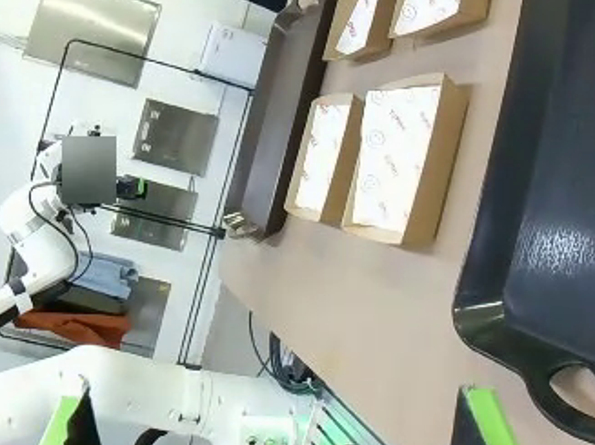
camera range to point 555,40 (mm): 412
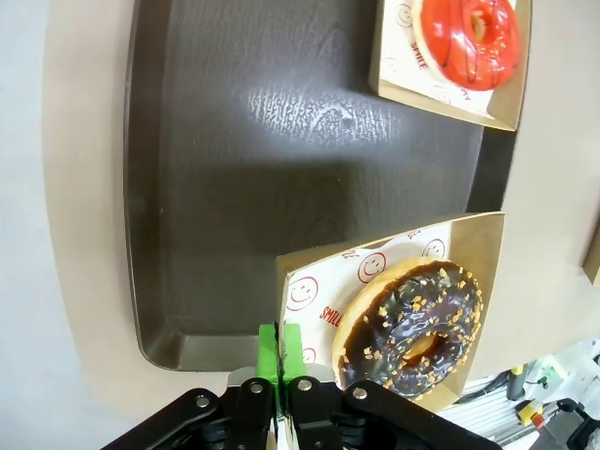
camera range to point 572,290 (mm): 422
